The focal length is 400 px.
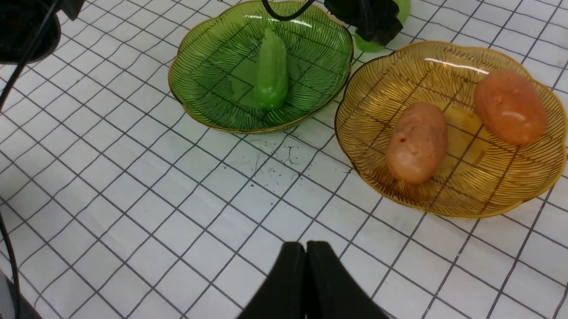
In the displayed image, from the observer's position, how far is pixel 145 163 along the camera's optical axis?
1.728ft

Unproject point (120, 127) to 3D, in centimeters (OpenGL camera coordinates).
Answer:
(-22.6, 4.4, -56.7)

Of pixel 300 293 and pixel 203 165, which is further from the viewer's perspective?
pixel 203 165

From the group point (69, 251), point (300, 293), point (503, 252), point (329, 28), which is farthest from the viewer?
point (329, 28)

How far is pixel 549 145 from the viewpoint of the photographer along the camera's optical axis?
0.44 m

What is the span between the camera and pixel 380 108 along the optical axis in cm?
52.5

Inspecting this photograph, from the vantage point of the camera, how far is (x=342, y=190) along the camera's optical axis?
468mm

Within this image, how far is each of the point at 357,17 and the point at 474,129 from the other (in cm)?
19.6

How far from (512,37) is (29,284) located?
688mm

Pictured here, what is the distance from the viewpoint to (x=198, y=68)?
1.966ft

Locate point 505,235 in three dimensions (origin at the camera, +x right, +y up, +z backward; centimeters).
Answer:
(22.9, -7.9, -41.6)

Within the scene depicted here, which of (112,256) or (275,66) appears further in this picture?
(275,66)

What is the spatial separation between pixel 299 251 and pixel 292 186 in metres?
0.38

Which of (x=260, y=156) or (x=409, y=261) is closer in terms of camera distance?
(x=409, y=261)

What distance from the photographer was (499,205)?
41.7 centimetres

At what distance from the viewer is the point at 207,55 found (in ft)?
2.02

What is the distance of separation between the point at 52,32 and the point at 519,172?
1.529 ft

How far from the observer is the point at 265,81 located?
0.51m

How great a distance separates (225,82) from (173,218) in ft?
0.71

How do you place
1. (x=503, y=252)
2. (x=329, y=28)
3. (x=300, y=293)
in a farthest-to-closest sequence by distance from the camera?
(x=329, y=28) → (x=503, y=252) → (x=300, y=293)

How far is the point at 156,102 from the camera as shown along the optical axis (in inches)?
23.02

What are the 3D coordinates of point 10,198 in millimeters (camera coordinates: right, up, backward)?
(-348, -50, -525)

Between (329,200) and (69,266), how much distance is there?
11.95 inches
